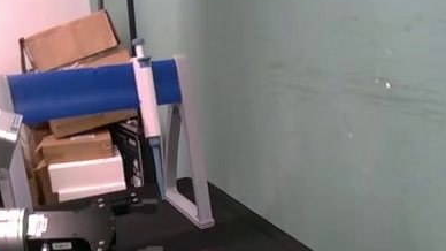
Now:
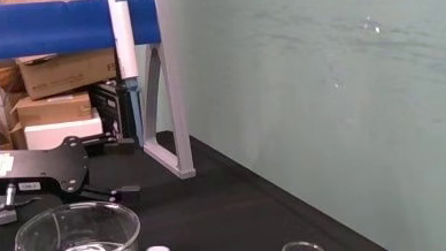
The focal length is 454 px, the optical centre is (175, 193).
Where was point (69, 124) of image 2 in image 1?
[91, 162]
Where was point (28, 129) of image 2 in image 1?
[52, 167]
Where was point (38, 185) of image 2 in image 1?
[70, 245]
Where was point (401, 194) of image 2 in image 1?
[415, 242]
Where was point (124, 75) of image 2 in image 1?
[148, 133]
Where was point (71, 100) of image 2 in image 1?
[93, 139]
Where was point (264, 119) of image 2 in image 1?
[281, 163]
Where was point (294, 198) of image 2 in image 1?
[309, 250]
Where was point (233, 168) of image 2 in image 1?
[250, 218]
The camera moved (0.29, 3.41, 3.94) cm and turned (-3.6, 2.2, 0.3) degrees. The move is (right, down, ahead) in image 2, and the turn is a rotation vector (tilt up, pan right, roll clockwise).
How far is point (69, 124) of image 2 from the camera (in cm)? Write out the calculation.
Same point in image 1: (91, 162)
Lens distortion: small
Without the rotation = (91, 162) rotated by (3.6, -2.2, -0.3) degrees = (72, 133)
Disparity in y = 133 - 124 = 9 px, too small to triangulate
Depth ~ 186.0 cm
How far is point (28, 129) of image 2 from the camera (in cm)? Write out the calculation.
Same point in image 1: (52, 167)
Lens distortion: small
Without the rotation = (52, 167) rotated by (3.6, -2.2, -0.3) degrees = (32, 138)
Disparity in y = 138 - 129 = 9 px, too small to triangulate
Depth ~ 181.1 cm
